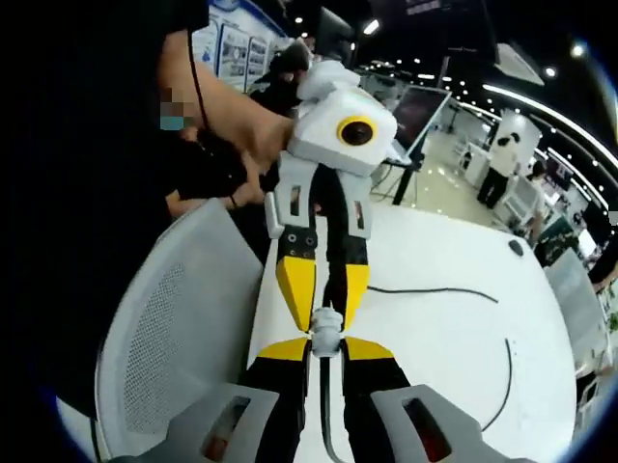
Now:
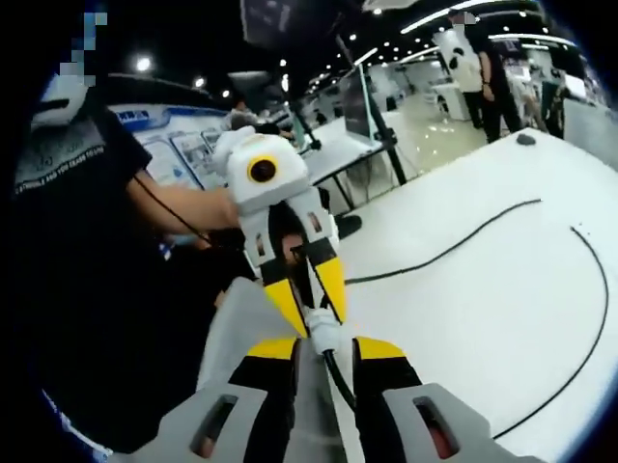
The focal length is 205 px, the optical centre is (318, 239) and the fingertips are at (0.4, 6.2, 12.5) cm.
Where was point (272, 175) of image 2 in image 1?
[360, 143]
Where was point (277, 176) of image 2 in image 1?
[362, 147]
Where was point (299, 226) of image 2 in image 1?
[343, 208]
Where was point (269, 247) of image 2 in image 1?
[306, 211]
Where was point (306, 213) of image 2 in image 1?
[354, 200]
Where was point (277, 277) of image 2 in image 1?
[304, 252]
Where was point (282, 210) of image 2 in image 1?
[330, 178]
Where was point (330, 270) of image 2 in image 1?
[359, 276]
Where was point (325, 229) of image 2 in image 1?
[367, 229]
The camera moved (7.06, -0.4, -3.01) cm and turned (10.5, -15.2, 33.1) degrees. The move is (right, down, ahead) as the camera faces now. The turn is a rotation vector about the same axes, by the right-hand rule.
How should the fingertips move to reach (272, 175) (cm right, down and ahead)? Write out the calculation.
In image 1: (360, 143)
Lens distortion: small
Corrected for the turn = (360, 143) rotated by (-10.5, 15.2, -33.1) degrees = (362, 158)
Parallax in x = 362 - 272 = 90 px
Pixels from centre = 362 - 318 = 44 px
Depth = (focal length × move right - pixels from centre × move ahead) / parallax = (205 × 7.06 - 44 × (-3.01)) / 90 = (1447.3 - (-132.44)) / 90 = 1579.74 / 90 = 17.6 cm
Right of the camera ≈ -4.1 cm
Down from the camera ≈ -5.9 cm
From the fingertips = (right, down, depth) - fingertips = (-4.1, -5.9, 17.6) - (0.4, 6.2, 12.5) = (-4.5, -12.1, 5.1) cm
Between the fingers? no
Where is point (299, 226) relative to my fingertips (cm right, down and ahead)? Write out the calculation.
In image 1: (343, 208)
Lens distortion: small
Corrected for the turn = (343, 208) rotated by (-10.5, 15.2, -33.1) degrees = (386, 218)
Parallax in x = 386 - 299 = 87 px
Pixels from centre = 386 - 318 = 68 px
Depth = (focal length × move right - pixels from centre × move ahead) / parallax = (205 × 7.06 - 68 × (-3.01)) / 87 = (1447.3 - (-204.68)) / 87 = 1651.98 / 87 = 19.0 cm
Right of the camera = (x - centre x) × depth / focal length = (299 - 318) × 19.0 / 205 = -1.8 cm
Down from the camera = (y - centre y) × depth / focal length = (226 - 239) × 19.0 / 205 = -1.2 cm
From the fingertips = (right, down, depth) - fingertips = (-1.8, -1.2, 19.0) - (0.4, 6.2, 12.5) = (-2.2, -7.4, 6.5) cm
Between the fingers? no
